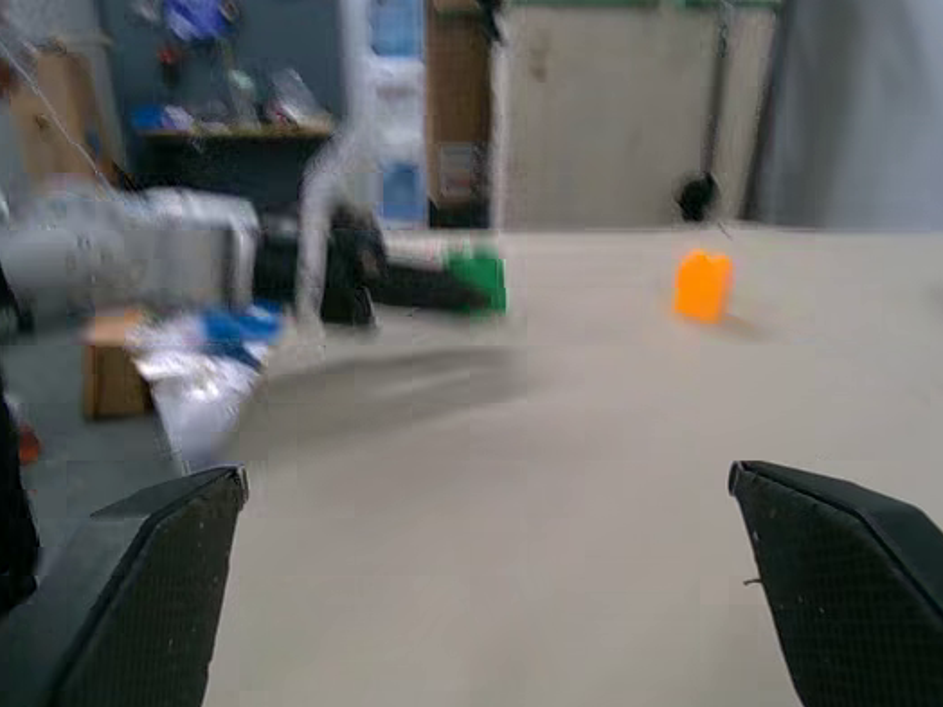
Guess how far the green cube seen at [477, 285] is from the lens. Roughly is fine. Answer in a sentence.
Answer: It's about 44 cm away.
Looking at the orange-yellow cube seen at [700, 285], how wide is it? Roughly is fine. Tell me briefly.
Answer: About 4 cm, judging by the image.
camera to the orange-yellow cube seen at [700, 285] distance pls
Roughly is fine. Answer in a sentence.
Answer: The camera is 53 cm from the orange-yellow cube seen at [700, 285].
